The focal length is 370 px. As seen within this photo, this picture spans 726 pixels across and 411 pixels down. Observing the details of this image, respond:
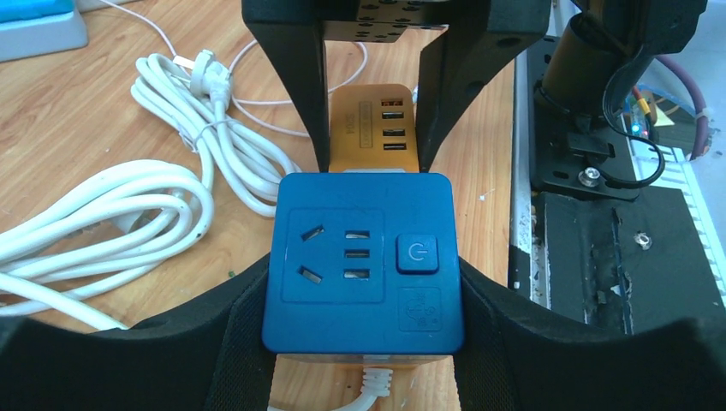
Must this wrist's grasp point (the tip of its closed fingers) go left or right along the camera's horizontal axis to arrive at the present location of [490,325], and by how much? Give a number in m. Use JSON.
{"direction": "right", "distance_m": 0.030}

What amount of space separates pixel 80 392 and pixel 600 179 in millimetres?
285

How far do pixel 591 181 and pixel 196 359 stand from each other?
0.847 feet

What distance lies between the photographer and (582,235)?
236 mm

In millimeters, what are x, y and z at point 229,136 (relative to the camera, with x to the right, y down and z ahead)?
(-91, -47, 239)

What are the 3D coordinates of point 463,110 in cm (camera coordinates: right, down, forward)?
(4.3, -4.5, 16.8)

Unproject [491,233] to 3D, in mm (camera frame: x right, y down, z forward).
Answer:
(77, 15, 234)

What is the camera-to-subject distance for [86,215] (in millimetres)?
175

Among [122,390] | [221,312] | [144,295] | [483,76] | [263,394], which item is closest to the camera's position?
[122,390]

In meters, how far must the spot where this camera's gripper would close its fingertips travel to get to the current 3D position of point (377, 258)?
0.037

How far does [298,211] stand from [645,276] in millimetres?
211

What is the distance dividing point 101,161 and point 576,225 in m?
0.328

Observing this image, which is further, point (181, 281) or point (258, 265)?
point (181, 281)

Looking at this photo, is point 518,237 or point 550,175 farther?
point 550,175

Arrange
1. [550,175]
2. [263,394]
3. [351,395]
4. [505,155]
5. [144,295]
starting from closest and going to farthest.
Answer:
[263,394] → [351,395] → [144,295] → [550,175] → [505,155]

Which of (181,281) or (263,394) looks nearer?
(263,394)

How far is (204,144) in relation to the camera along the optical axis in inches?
9.31

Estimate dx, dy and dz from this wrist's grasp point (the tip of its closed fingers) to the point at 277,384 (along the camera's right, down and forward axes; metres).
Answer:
(-0.044, 0.066, 0.029)

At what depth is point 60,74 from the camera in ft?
1.026

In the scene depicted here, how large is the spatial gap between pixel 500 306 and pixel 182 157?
0.246 meters

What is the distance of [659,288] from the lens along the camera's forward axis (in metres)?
0.211

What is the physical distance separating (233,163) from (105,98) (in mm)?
163

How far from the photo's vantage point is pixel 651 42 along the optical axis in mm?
215

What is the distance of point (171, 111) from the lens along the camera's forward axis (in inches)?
9.64

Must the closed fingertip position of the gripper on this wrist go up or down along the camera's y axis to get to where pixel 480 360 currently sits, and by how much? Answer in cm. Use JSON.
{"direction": "down", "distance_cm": 2.2}

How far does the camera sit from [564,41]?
26.4cm

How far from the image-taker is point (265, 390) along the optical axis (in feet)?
0.371
